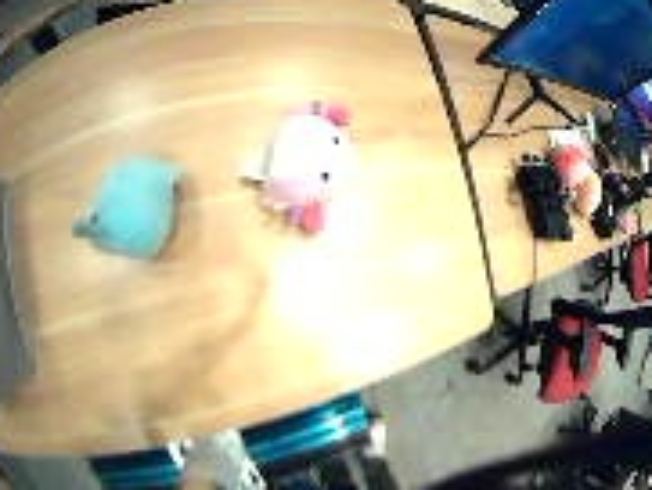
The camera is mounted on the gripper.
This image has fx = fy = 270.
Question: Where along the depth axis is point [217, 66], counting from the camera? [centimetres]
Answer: 39.1 centimetres

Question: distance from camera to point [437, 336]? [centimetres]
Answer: 42.6 centimetres

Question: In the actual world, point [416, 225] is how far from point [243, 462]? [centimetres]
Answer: 50.8 centimetres

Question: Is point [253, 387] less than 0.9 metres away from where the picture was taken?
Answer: Yes

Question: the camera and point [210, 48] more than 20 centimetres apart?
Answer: Yes

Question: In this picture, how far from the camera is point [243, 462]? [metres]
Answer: 0.380 metres

